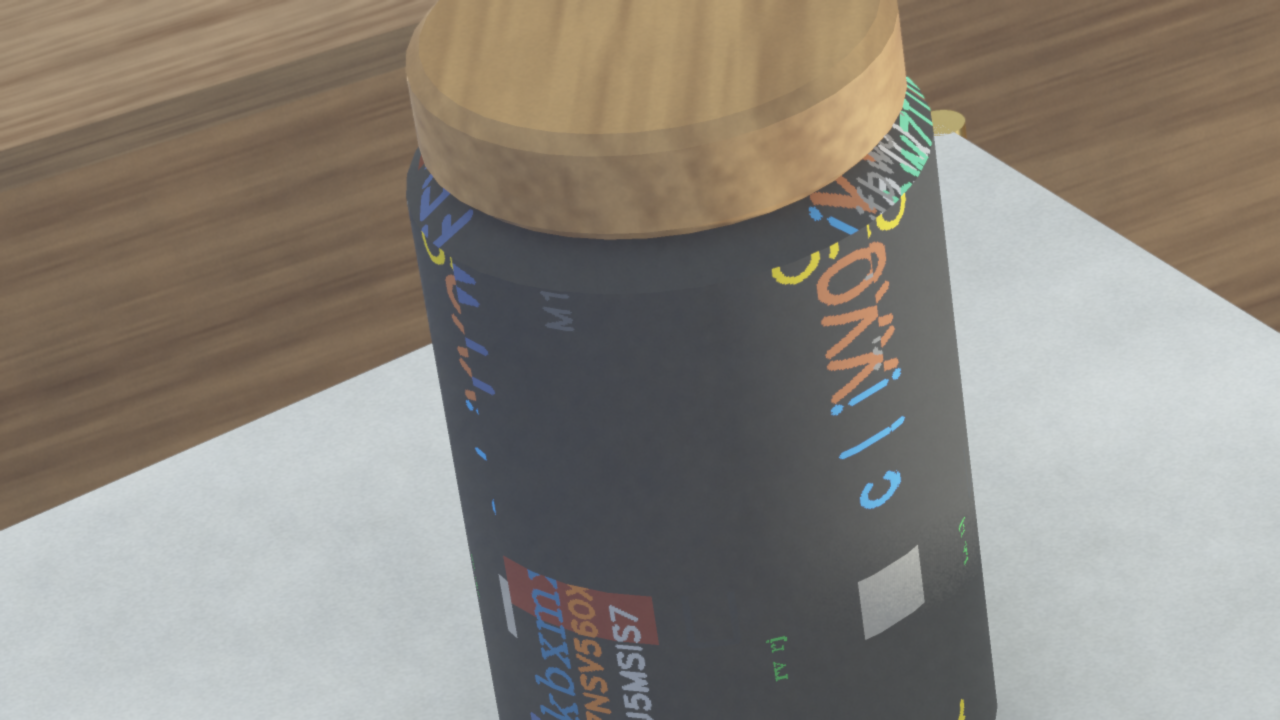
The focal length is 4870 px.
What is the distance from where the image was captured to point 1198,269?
4.317ft

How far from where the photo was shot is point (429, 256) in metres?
0.62

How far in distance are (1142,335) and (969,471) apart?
0.12 meters

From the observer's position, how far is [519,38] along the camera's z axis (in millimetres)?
615

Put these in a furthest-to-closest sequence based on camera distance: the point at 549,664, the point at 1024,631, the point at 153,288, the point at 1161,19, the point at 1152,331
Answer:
the point at 1161,19 → the point at 153,288 → the point at 1152,331 → the point at 1024,631 → the point at 549,664

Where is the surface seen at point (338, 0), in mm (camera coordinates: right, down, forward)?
(-225, -268, 3633)

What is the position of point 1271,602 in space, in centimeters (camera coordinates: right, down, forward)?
(9.0, 3.4, 69.3)

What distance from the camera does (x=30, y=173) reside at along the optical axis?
1.17 metres

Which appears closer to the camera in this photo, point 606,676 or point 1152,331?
point 606,676

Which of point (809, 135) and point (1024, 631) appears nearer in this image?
point (809, 135)

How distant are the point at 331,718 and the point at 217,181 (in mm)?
500

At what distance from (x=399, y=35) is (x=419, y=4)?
2414 mm

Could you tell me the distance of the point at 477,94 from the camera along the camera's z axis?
0.60m

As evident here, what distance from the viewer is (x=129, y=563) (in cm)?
73.9

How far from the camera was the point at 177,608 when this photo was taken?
28.64 inches

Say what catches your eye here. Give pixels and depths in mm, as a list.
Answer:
- jar [698, 359]: 603 mm

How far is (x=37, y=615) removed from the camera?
731mm

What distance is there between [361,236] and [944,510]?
585 millimetres
